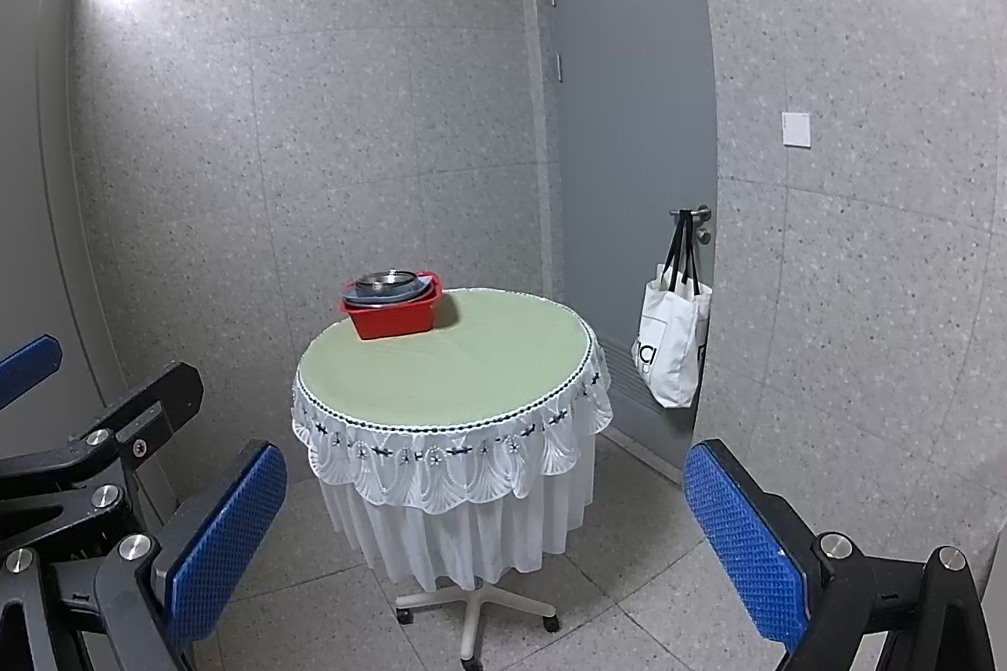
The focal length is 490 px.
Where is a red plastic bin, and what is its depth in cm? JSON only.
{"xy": [411, 317], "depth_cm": 98.9}
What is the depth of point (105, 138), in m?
1.20
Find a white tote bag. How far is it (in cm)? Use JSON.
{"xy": [672, 335], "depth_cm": 143.5}
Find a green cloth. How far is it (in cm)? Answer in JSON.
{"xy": [494, 352], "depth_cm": 90.6}
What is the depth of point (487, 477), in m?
0.72
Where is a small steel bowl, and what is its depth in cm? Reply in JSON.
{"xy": [385, 281], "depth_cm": 112.3}
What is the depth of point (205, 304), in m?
1.56
